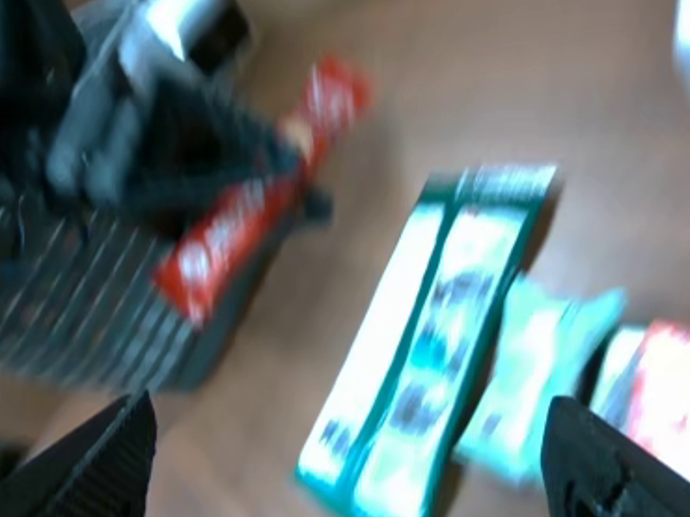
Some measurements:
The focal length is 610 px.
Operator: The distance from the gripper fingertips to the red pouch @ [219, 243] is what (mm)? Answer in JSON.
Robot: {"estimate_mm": 209}
